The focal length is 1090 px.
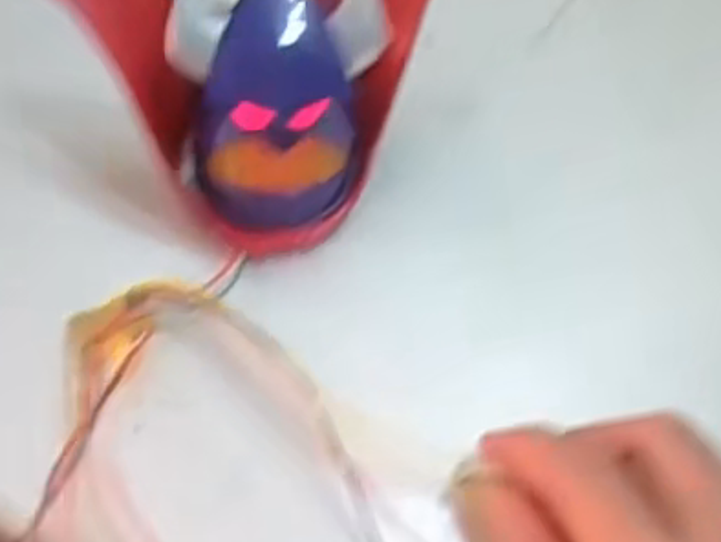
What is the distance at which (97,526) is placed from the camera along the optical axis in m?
0.292

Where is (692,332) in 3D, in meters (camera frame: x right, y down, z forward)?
(0.107, 0.020, 0.358)

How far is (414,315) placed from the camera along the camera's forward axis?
35.2 centimetres

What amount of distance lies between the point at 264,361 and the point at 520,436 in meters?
0.080

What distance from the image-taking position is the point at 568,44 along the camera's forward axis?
40.3 centimetres

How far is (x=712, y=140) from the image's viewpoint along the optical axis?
0.389m

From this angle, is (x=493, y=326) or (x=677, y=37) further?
(x=677, y=37)

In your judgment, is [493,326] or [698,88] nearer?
[493,326]

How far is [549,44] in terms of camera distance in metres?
0.402

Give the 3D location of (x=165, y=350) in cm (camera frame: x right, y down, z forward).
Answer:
(-5.8, 2.4, 32.3)

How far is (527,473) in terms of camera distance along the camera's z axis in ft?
0.969

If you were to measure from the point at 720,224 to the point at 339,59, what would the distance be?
145mm

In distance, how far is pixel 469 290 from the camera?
357mm

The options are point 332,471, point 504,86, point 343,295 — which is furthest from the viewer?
point 504,86

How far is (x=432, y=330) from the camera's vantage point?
13.79 inches

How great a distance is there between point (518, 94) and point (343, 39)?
0.305ft

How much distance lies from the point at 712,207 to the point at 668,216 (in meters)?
0.016

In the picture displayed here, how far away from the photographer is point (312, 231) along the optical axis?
355 mm

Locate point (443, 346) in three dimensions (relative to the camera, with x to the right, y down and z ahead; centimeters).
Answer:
(2.6, 2.4, 34.8)

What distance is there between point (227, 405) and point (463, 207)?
0.352 feet

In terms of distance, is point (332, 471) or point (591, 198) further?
point (591, 198)

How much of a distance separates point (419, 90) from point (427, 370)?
10.5 cm

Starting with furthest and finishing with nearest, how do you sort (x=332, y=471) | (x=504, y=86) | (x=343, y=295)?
(x=504, y=86) → (x=343, y=295) → (x=332, y=471)
